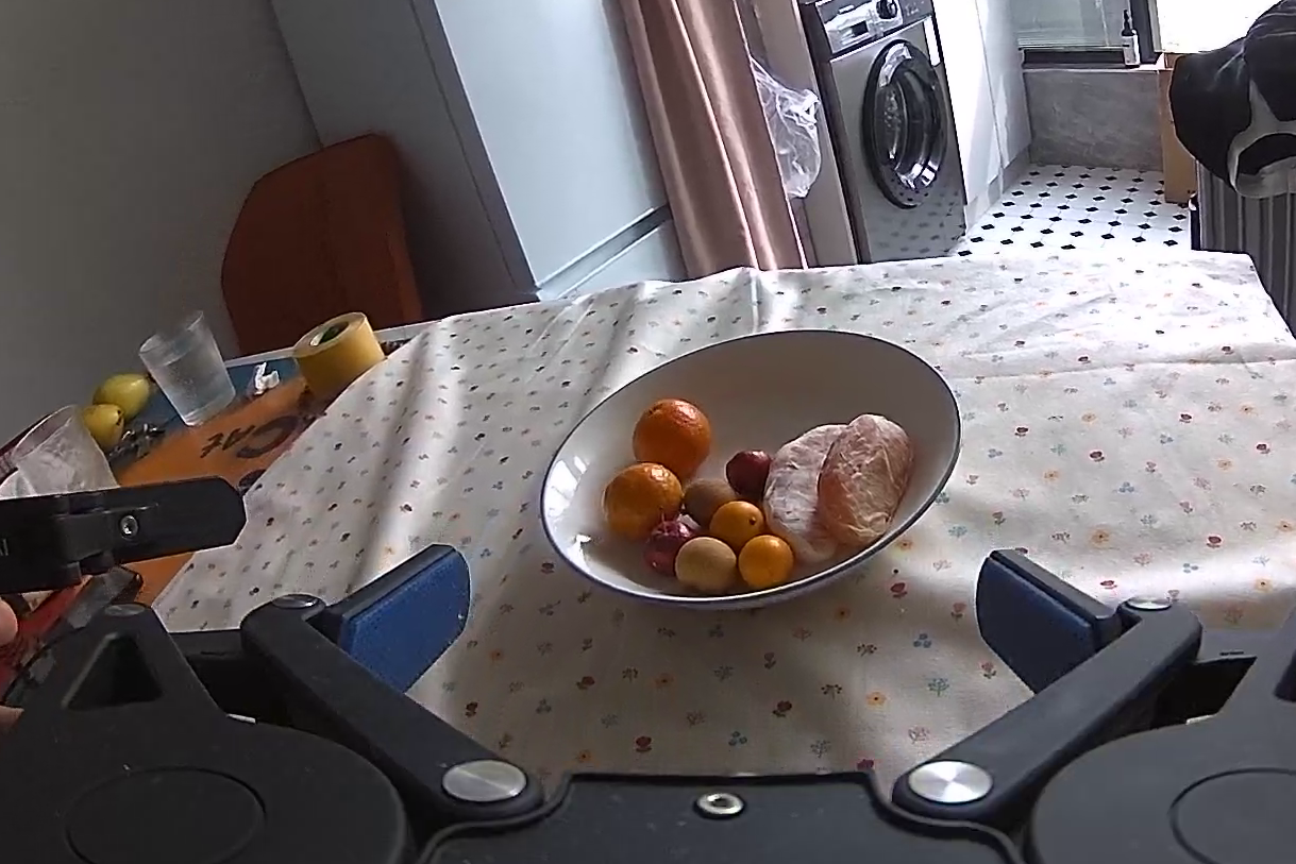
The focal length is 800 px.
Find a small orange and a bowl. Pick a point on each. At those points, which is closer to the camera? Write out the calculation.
Small orange: at (675, 436), depth ≈ 40.7 cm
Bowl: at (763, 388), depth ≈ 45.3 cm
Depths: 40.7 < 45.3
Closer to the camera: small orange
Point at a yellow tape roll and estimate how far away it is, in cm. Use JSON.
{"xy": [338, 350], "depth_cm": 64.7}
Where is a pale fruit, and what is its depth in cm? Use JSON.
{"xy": [102, 422], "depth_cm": 71.5}
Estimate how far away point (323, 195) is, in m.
1.22
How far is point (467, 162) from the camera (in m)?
1.12
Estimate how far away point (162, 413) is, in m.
0.77
